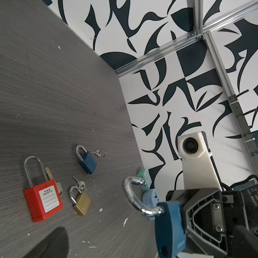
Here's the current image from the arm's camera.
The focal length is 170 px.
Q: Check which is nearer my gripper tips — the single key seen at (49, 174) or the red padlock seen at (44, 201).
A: the red padlock
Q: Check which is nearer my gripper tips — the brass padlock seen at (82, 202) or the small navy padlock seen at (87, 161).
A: the brass padlock
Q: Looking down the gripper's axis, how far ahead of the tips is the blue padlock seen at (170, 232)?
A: 0.024 m
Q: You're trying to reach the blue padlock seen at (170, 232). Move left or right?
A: right
